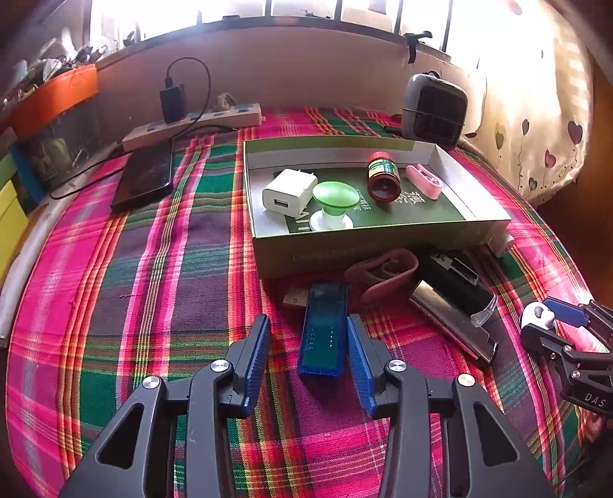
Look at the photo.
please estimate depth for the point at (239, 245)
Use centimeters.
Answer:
~16.7 cm
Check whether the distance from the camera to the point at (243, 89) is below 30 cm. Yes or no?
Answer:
no
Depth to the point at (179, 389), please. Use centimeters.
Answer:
~6.6 cm
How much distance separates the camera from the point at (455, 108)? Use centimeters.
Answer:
~27.8 cm
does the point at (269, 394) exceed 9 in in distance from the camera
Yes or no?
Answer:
no
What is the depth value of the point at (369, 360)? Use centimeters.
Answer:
~8.2 cm
